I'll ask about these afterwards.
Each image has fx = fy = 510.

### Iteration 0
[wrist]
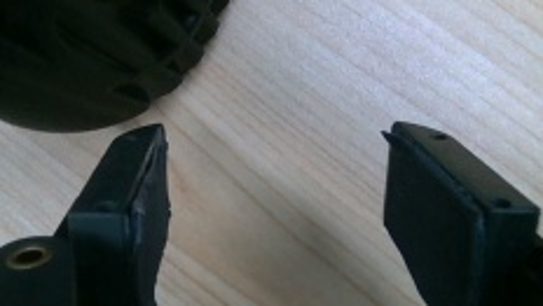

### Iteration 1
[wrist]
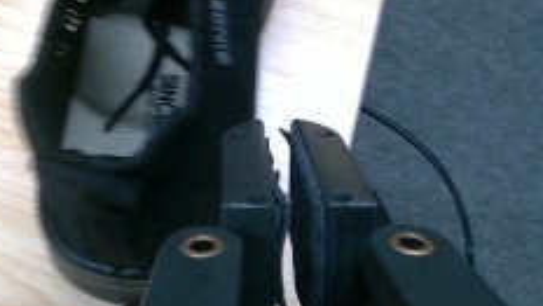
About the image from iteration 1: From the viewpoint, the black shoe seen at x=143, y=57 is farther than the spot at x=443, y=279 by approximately 6.7 inches.

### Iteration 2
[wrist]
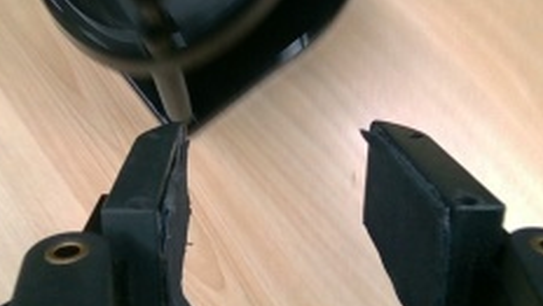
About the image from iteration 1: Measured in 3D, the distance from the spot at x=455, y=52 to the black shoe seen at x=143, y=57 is 36.4 inches.
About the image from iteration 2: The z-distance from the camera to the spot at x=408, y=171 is 3.3 inches.
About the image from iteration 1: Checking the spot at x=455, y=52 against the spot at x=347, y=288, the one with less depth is the spot at x=347, y=288.
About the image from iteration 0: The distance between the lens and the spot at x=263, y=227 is 5.2 inches.
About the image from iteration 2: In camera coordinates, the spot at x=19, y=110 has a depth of 12.3 inches.
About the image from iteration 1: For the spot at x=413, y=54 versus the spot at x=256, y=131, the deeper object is the spot at x=413, y=54.
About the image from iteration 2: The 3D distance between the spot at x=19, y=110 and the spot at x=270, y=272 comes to 7.3 inches.
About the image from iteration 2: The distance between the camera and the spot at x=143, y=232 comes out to 2.9 inches.
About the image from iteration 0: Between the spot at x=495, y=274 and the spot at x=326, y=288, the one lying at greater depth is the spot at x=326, y=288.
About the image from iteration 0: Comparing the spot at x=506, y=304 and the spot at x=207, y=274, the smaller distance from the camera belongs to the spot at x=506, y=304.
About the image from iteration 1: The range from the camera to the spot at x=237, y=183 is 3.3 inches.
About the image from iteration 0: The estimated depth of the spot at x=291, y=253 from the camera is 5.2 inches.
